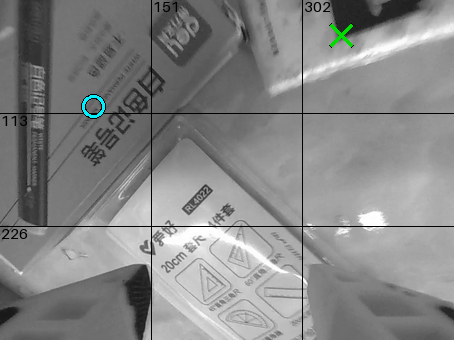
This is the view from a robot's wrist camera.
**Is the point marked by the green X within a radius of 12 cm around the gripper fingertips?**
Yep.

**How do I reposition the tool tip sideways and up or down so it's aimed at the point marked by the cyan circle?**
Left 4.9 cm, up 5.0 cm.

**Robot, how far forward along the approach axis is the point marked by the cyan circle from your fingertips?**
3.2 cm.

